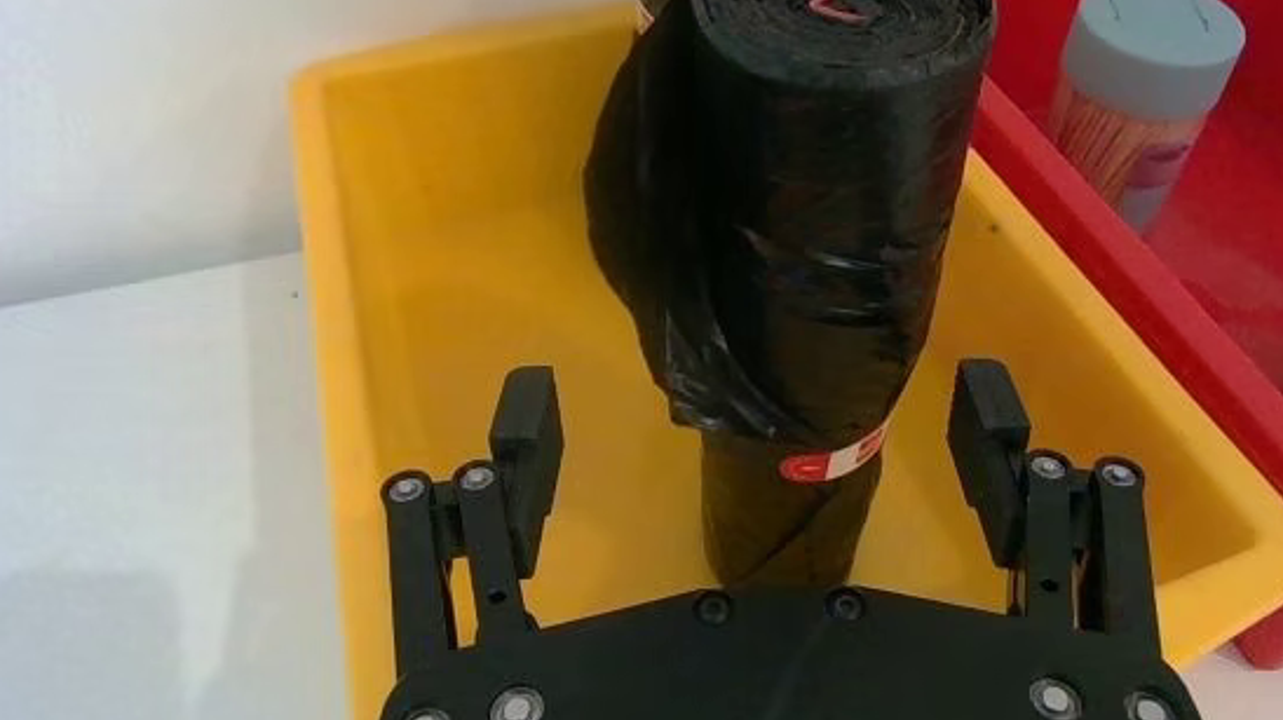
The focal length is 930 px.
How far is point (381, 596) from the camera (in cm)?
16.5
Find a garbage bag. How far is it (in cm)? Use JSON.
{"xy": [800, 205], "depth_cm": 13.0}
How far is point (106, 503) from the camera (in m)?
0.253
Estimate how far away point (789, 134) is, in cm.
12.2
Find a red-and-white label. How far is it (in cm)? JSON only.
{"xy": [833, 460], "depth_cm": 17.6}
